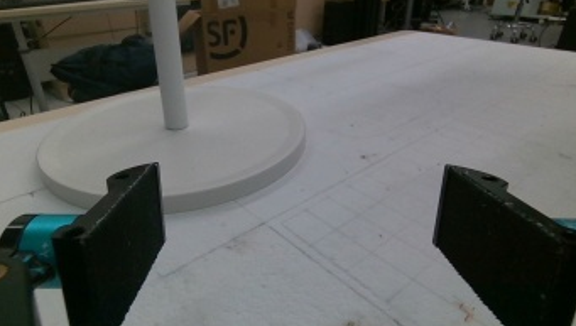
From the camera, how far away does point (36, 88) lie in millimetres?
1617

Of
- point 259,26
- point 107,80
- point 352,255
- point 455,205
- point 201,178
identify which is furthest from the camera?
point 259,26

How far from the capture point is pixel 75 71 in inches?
41.67

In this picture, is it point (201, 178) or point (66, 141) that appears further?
point (66, 141)

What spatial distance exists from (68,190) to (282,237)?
13.7 cm

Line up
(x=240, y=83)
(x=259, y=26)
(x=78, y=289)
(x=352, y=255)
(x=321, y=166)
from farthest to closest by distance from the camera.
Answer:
(x=259, y=26), (x=240, y=83), (x=321, y=166), (x=352, y=255), (x=78, y=289)

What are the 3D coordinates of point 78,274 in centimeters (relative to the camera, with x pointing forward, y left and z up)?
(6.4, 3.9, -2.1)

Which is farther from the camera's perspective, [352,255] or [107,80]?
[107,80]

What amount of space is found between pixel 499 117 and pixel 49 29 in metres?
2.223

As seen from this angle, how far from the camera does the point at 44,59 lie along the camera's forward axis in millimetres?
1620

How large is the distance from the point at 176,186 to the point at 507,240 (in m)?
0.182

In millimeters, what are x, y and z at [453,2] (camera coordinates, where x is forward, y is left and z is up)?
(3900, -1703, 1658)

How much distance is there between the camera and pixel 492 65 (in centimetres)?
53.8

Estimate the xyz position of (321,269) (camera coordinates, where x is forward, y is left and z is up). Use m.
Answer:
(0.179, -0.016, -0.052)

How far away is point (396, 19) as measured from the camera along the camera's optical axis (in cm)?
342.9

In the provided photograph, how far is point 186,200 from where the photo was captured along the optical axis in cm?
21.6

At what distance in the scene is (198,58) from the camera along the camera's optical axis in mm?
1801

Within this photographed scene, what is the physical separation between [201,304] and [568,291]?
131 mm

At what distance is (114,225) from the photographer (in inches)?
2.96

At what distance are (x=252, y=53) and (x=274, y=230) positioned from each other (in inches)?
70.72

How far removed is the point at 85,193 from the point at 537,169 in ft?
1.003

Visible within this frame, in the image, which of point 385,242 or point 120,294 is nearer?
point 120,294

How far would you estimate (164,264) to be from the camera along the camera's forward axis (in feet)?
0.585
